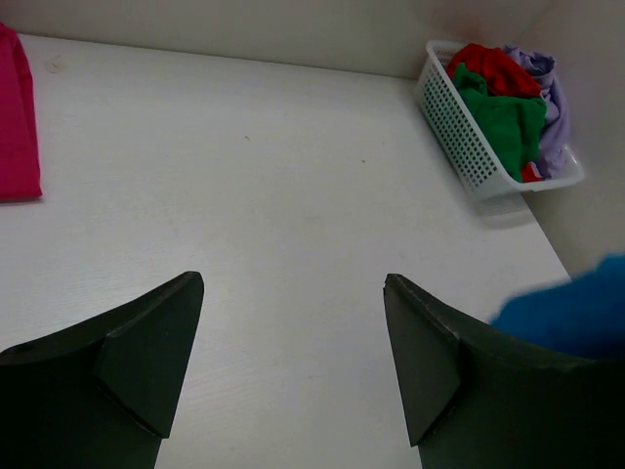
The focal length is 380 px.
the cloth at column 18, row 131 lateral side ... left
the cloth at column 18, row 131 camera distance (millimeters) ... 416
